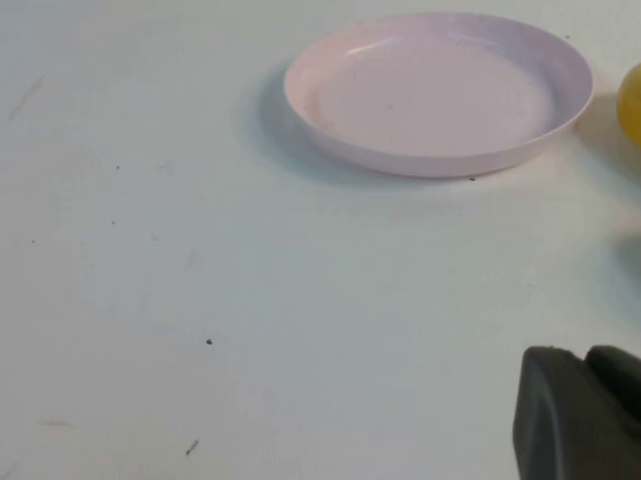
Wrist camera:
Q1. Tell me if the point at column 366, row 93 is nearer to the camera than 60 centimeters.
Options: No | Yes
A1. Yes

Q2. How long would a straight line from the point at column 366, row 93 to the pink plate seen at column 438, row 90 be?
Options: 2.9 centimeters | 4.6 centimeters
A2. 4.6 centimeters

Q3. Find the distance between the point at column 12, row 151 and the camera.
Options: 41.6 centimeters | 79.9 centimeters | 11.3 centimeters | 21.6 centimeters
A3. 41.6 centimeters

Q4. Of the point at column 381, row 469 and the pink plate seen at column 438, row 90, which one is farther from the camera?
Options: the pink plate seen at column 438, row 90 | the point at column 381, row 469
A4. the pink plate seen at column 438, row 90

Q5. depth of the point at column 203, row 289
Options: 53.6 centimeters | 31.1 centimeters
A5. 31.1 centimeters

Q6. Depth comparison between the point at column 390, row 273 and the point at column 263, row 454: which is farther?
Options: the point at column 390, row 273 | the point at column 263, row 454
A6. the point at column 390, row 273

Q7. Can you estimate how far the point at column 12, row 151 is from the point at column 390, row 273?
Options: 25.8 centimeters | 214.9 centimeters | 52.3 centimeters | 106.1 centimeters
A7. 25.8 centimeters

